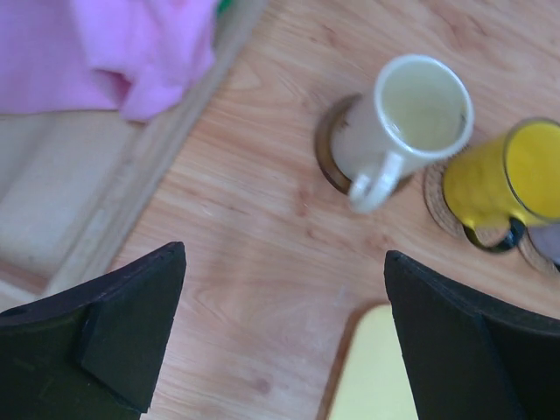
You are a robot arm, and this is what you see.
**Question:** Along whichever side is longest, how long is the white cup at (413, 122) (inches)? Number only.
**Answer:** 4.7

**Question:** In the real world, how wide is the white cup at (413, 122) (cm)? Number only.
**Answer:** 6.8

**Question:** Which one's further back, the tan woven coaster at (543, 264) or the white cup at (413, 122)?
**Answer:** tan woven coaster

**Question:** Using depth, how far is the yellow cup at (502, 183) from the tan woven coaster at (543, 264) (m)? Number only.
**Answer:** 0.163

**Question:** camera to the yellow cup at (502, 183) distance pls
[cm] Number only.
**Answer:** 27.3

